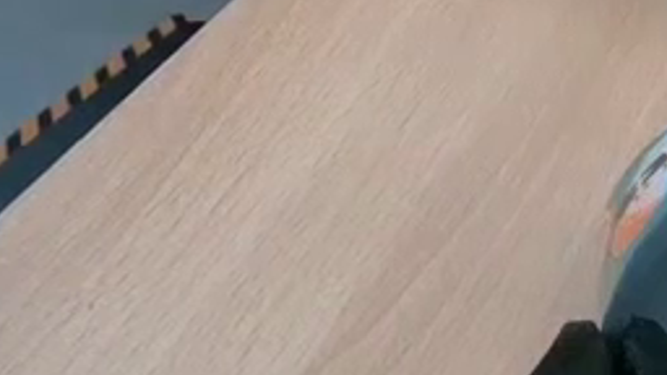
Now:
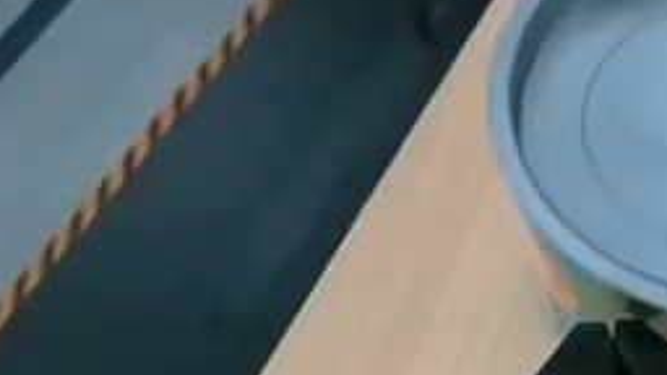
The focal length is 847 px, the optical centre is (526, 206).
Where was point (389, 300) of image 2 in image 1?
[116, 179]
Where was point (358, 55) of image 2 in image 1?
hidden
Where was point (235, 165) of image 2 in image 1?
hidden
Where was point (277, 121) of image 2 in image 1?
hidden
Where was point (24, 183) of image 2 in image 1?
out of view
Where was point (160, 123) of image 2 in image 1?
out of view
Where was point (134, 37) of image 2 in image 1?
out of view
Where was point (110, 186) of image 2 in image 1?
out of view
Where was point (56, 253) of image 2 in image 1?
out of view
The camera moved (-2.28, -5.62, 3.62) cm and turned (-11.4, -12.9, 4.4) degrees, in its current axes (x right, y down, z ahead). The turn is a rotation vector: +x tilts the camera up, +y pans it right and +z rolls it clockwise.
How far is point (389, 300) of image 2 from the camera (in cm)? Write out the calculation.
Match in image 1: (116, 179)
Lens distortion: small
Without the rotation = (116, 179) rotated by (11.4, 12.9, -4.4) degrees = (319, 38)
Parallax in y = 38 - 300 = -262 px
Pixels from centre = 38 - 206 = -168 px
Depth = (focal length × move down - pixels from centre × move ahead) / parallax = (847 × (-5.62) - (-168) × 3.62) / (-262) = (-4760.14 - (-608.16)) / (-262) = -4151.98 / (-262) = 15.8 cm
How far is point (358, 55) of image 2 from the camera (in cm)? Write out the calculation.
Match in image 1: hidden, so can't triangulate
Depth by eye ≈ 141.3 cm
